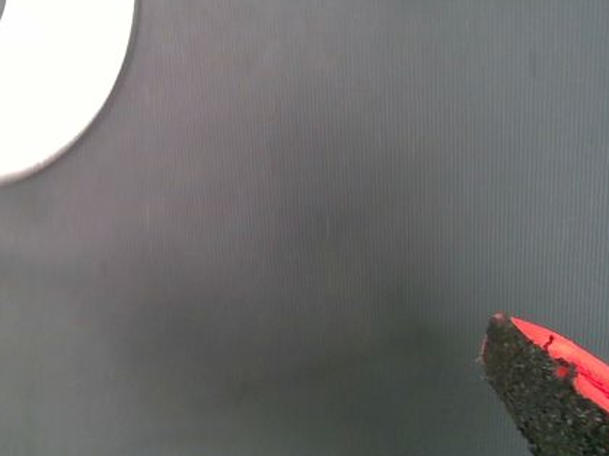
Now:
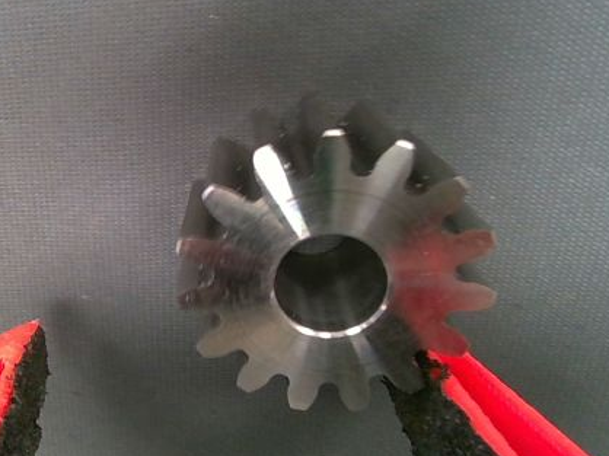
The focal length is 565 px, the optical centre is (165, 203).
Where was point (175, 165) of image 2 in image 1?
out of view
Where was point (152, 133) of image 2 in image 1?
out of view
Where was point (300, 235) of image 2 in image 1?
out of view
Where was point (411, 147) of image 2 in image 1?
out of view
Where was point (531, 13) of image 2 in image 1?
out of view
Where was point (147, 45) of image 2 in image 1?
out of view
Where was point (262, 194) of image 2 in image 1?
out of view
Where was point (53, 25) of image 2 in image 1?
out of view
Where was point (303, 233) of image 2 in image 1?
out of view
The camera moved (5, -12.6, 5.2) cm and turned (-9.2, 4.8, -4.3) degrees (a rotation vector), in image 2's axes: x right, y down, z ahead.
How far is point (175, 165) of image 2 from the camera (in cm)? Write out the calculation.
In image 1: out of view, so can't triangulate
Depth by eye ≈ 9.4 cm
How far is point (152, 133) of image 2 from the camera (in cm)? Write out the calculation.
In image 1: out of view, so can't triangulate
Depth by eye ≈ 9.4 cm
